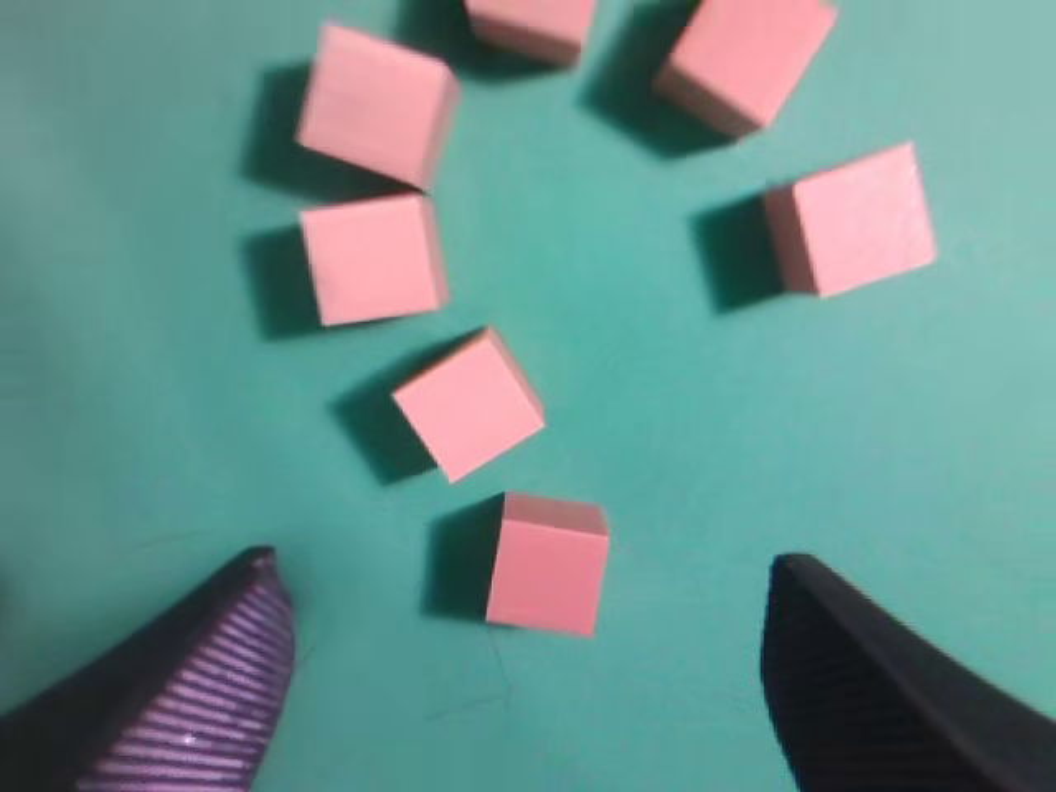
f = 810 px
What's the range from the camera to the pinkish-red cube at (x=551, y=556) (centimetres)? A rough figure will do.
Roughly 22 centimetres from the viewpoint.

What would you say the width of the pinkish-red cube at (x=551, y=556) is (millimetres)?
It's about 29 millimetres across.

